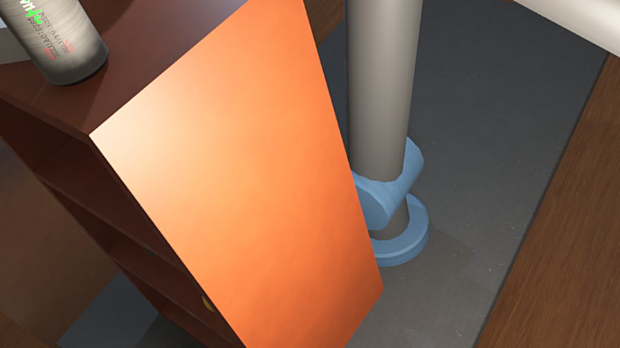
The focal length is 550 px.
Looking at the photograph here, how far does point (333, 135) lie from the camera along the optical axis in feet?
2.020

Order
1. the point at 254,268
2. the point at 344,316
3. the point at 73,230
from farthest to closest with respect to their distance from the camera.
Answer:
the point at 73,230 > the point at 344,316 > the point at 254,268

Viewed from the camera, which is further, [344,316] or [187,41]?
[344,316]

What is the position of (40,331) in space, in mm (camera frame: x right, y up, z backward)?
(-618, -361, -1256)

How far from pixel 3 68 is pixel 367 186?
47.0cm

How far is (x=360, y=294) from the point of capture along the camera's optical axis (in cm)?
80.9

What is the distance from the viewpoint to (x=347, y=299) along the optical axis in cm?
78.1

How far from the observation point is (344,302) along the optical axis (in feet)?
2.552

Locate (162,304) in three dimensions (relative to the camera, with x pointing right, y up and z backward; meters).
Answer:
(-0.249, -0.222, -0.927)

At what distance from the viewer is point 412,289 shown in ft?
2.827

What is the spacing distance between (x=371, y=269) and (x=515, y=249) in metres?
0.242

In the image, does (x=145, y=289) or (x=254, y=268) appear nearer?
(x=254, y=268)

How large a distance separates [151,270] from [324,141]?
1.076 ft

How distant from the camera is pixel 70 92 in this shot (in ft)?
1.387

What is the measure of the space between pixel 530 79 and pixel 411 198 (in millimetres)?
402

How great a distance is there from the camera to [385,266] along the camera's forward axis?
0.901 metres

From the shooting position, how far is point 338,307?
76.7 cm

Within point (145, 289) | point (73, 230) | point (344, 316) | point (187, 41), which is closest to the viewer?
point (187, 41)

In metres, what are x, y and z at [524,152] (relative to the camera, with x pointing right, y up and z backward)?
(0.388, 0.039, -0.992)

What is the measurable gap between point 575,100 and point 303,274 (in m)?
0.693

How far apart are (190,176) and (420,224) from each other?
20.62 inches

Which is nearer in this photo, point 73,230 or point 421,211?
point 421,211

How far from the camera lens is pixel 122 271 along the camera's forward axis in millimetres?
836
